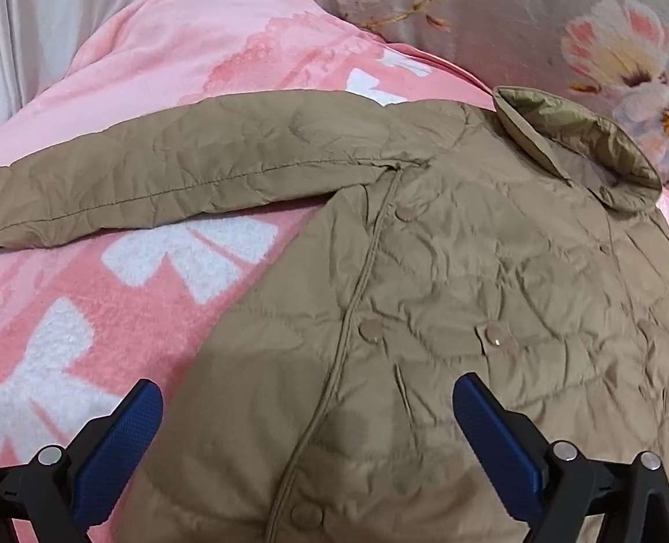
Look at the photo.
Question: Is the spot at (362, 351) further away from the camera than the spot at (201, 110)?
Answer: nope

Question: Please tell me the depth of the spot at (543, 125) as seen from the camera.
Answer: 38.1 cm

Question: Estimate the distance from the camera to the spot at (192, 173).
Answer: 24.0 cm

